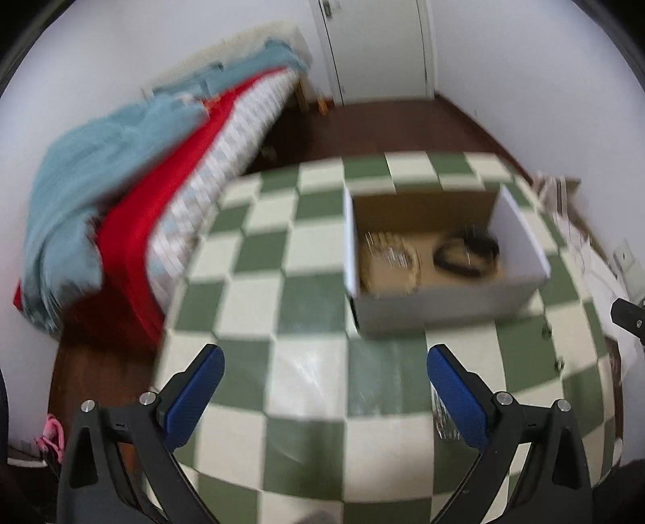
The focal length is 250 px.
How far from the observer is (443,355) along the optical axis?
94mm

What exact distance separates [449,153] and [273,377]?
56.47 inches

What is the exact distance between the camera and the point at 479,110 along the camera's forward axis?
1.112 metres

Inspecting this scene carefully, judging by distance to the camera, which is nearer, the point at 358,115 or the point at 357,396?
the point at 357,396

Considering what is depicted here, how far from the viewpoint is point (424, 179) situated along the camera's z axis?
34.6 cm

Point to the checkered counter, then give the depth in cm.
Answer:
[281, 258], 30.8 cm

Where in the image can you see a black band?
[463, 256]

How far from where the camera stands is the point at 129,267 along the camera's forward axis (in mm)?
334

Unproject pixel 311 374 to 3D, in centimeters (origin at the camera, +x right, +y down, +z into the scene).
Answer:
(-1.2, 9.5, 21.9)

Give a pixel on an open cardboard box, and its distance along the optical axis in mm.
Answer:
[439, 298], 177 mm

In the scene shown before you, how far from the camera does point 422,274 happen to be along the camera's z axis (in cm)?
25.4

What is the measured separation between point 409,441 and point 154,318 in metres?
0.461

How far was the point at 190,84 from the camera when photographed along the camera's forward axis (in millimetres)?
1427

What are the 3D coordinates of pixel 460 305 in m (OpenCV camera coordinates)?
(0.115, 0.027, 0.186)

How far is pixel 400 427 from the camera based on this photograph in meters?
0.175

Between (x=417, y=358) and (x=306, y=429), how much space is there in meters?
0.120

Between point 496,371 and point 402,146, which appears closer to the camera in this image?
point 496,371

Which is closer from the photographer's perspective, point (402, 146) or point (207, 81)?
point (402, 146)

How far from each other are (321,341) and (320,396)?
0.055 meters

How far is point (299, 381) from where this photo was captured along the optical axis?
0.217 metres

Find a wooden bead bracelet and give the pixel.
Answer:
[389, 258]
